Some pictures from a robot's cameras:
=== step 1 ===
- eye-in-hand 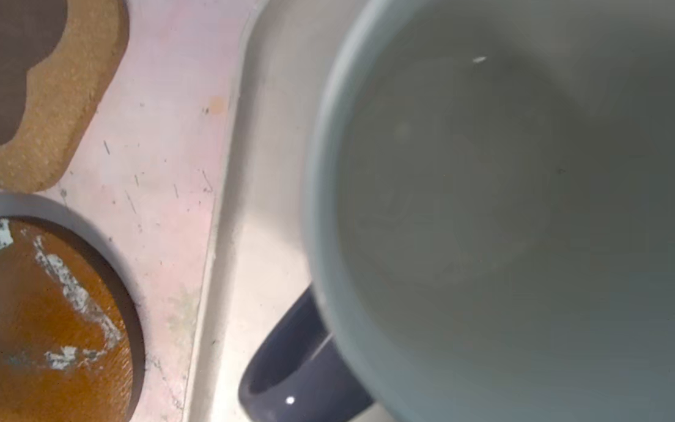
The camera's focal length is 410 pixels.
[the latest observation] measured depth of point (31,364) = 6in
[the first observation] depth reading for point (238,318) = 6in
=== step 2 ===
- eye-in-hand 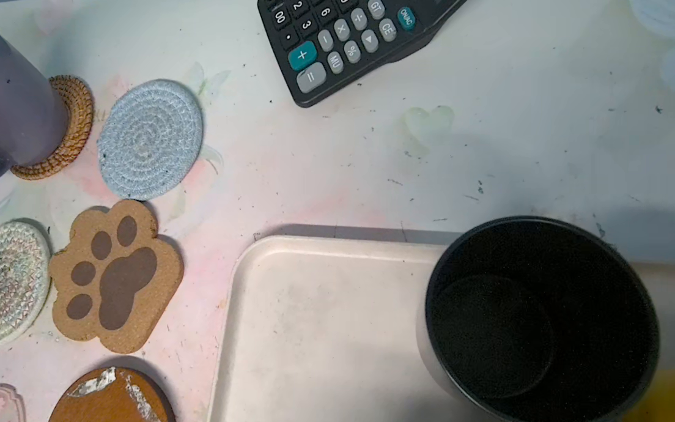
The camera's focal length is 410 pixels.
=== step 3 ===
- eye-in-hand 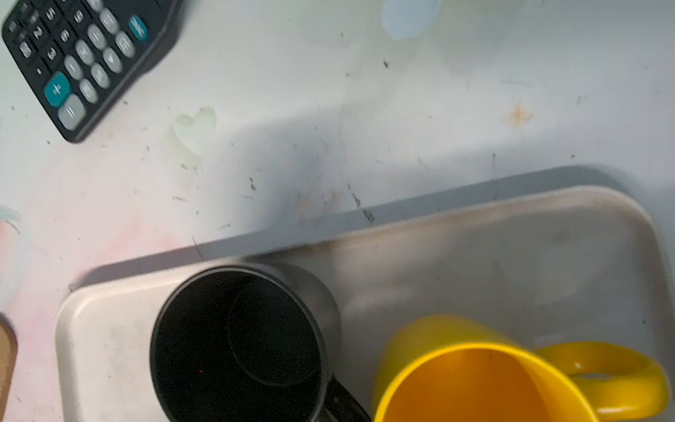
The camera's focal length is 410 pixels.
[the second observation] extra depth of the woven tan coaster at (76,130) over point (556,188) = 3in
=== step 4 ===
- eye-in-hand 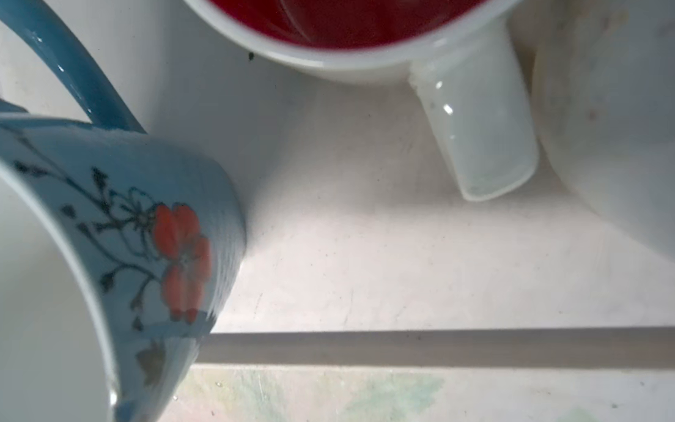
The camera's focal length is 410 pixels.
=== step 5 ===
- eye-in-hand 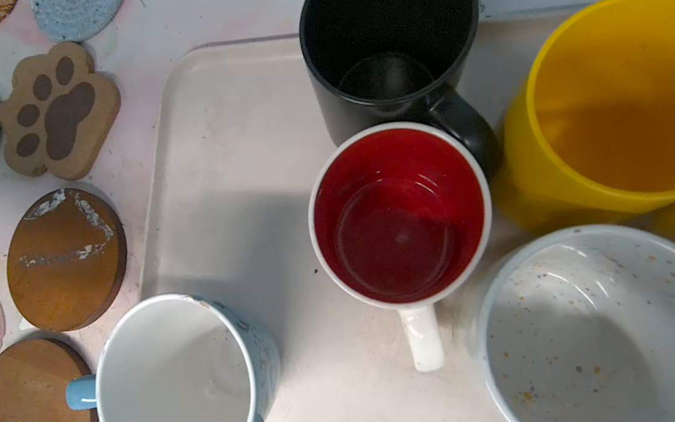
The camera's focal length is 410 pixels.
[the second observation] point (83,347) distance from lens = 12in
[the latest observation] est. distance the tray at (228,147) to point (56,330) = 8in
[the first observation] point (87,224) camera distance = 6in
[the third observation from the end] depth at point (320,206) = 11in
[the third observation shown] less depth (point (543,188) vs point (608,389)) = point (608,389)
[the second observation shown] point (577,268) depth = 8in
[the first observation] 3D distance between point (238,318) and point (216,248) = 1in
